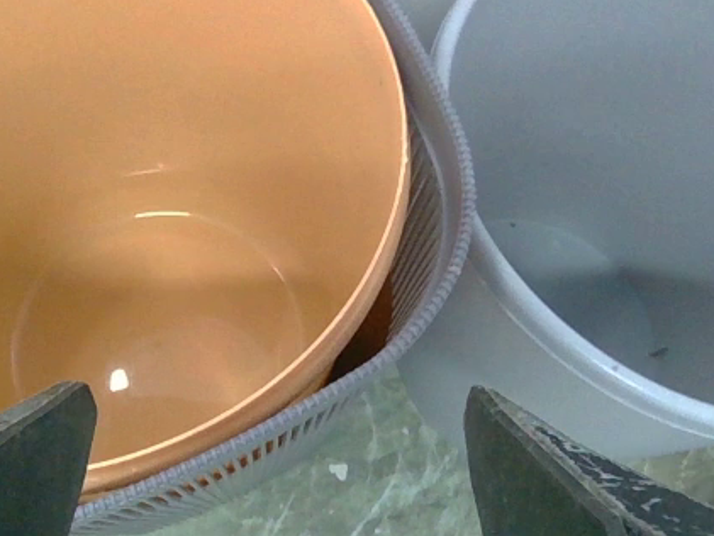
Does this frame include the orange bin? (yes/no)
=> yes
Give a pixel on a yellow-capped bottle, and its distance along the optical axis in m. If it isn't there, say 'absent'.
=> absent
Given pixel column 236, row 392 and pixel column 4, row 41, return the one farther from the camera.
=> pixel column 236, row 392
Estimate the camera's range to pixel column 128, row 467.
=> 0.192 m
